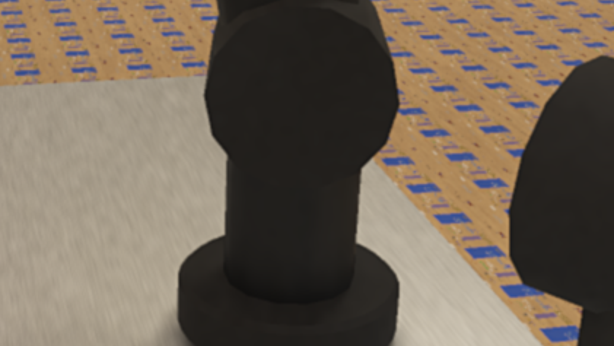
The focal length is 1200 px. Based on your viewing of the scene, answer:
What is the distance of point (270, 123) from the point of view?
0.659 metres

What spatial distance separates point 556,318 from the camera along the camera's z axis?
2.566 meters

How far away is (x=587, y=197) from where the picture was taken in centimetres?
44.6

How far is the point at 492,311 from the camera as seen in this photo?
80.2 centimetres

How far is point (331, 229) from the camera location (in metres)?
0.712

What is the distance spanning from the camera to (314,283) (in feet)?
2.365

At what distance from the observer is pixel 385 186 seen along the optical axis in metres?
0.984

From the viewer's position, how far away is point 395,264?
85.6cm

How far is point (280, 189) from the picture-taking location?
2.276 feet
